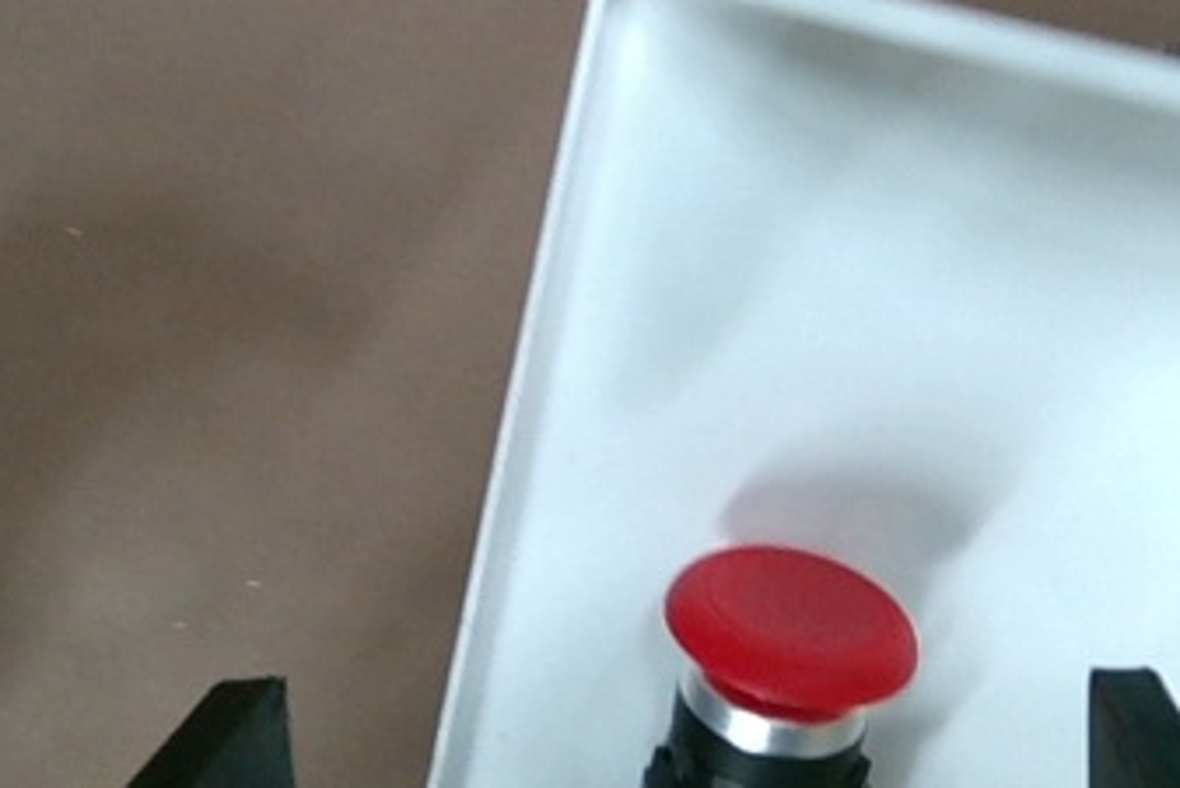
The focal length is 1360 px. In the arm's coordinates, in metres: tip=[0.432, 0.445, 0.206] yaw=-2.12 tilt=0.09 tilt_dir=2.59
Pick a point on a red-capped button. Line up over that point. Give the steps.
Red-capped button: at (789, 635)
Going straight down, the gripper lands at: (706, 516)
Gap right in the image: about 0.012 m
Gap up in the image: about -0.009 m
Image right, in the arm's axes = (cos(yaw), sin(yaw)) = (cos(-2.12), sin(-2.12)) = (-0.522, -0.853)
Image up, in the arm's axes = (-sin(yaw), cos(yaw)) = (0.853, -0.522)
Move = gap right * image right + gap up * image up = 0.012 * (-0.522, -0.853) + (-0.009) * (0.853, -0.522) = (-0.014, -0.006) m
New position = tip + move = (0.432, 0.445) + (-0.014, -0.006) = (0.418, 0.439) m
Length of the move = sqrt((-0.014)^2 + (-0.006)^2) = 0.015 m
Lined up before the move (within 0.02 m)? 0.015 < 0.02, so yes
